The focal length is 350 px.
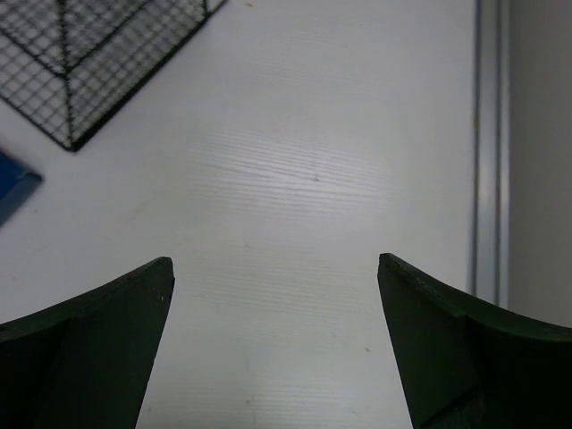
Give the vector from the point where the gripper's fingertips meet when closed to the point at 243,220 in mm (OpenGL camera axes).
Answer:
(-39, 16, -203)

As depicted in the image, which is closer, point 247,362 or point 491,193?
point 247,362

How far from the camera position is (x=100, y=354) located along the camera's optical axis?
0.09 metres

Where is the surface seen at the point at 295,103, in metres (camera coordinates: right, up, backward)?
(0.008, 0.122, -0.379)

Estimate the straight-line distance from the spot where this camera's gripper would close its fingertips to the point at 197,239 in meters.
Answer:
0.21

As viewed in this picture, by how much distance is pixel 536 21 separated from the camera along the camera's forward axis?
42.7cm

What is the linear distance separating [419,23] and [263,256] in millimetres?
334

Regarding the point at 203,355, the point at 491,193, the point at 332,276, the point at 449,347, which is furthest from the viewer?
the point at 491,193

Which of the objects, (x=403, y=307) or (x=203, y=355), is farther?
(x=203, y=355)

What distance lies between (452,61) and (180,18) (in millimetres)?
316

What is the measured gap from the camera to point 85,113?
0.34 metres

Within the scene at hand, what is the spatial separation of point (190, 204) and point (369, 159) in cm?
19.4

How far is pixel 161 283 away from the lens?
0.13 metres

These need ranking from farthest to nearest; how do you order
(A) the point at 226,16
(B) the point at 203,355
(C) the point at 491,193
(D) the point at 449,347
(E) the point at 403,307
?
(C) the point at 491,193 → (A) the point at 226,16 → (B) the point at 203,355 → (E) the point at 403,307 → (D) the point at 449,347

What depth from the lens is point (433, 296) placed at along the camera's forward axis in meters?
0.10

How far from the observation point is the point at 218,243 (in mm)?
345

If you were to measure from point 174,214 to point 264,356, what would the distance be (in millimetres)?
161

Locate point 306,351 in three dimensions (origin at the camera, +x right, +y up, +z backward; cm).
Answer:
(1.8, -13.1, -34.3)

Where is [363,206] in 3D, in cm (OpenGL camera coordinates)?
(8.0, 1.1, -37.4)

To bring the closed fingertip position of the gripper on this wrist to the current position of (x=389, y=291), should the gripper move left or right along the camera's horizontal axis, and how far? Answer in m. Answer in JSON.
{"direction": "right", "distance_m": 0.043}

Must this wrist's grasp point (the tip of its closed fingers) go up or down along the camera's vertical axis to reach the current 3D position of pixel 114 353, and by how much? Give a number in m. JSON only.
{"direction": "down", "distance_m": 0.019}

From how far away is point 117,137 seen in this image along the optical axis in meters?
0.34

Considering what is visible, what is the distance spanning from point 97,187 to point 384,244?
0.29 m

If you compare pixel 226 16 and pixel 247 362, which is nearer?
pixel 247 362

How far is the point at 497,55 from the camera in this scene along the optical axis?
1.426ft

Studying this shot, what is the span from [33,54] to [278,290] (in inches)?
12.62

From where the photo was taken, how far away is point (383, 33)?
0.41m
